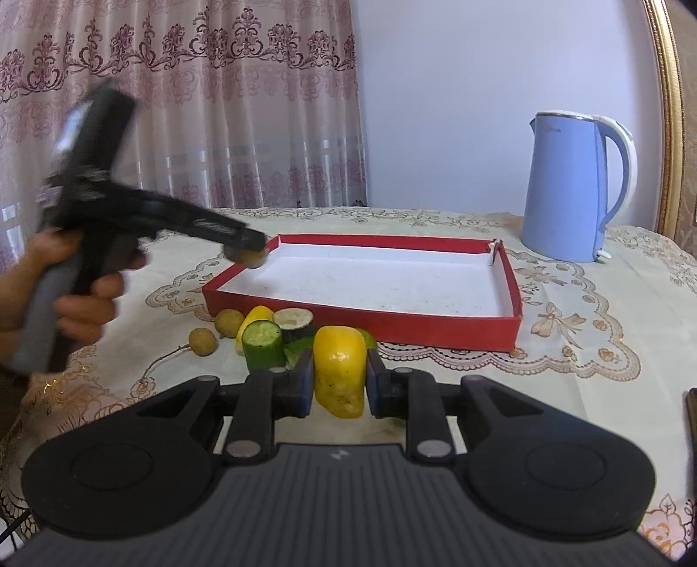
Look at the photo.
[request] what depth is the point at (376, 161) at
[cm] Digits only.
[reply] 140.5
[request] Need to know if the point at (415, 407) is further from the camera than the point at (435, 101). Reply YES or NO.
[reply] NO
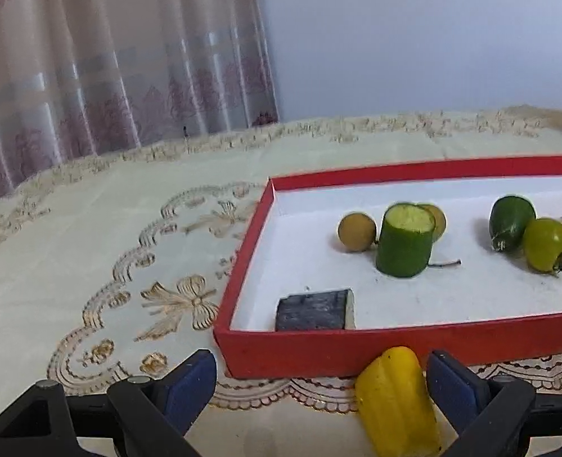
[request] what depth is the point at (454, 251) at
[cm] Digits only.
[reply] 26.5
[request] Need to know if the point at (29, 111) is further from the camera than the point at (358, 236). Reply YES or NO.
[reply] YES
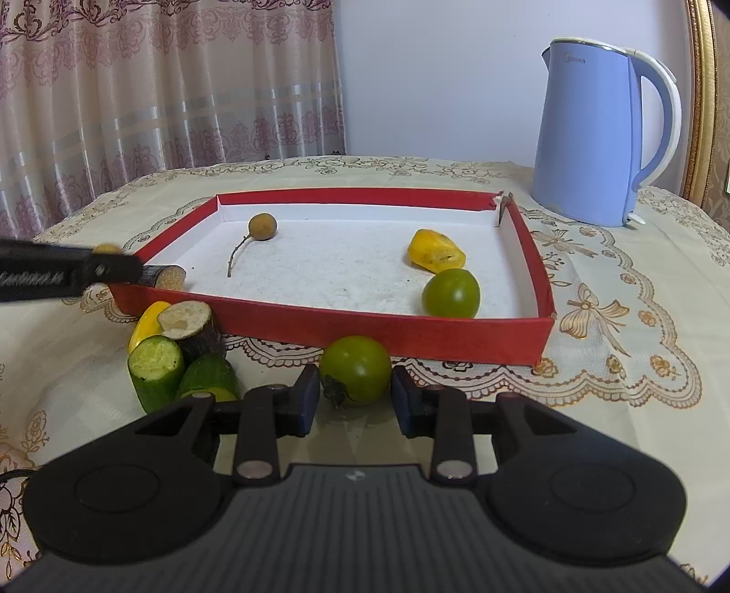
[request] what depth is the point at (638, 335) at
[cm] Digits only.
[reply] 17.7
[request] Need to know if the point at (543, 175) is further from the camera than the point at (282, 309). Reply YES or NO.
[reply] YES
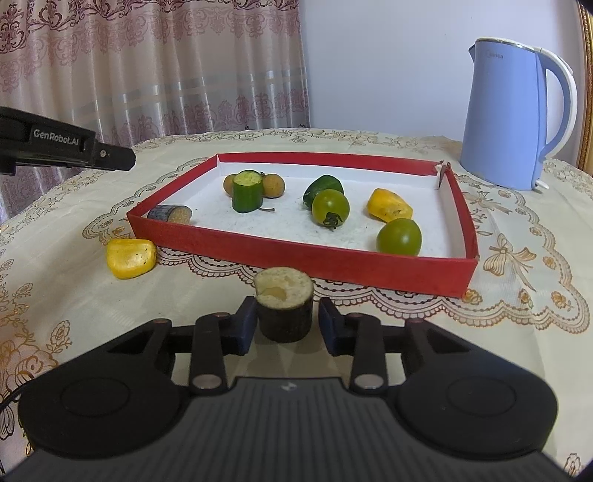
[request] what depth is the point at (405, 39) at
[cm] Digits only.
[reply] 83.9
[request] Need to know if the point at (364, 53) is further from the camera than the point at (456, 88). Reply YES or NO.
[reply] YES
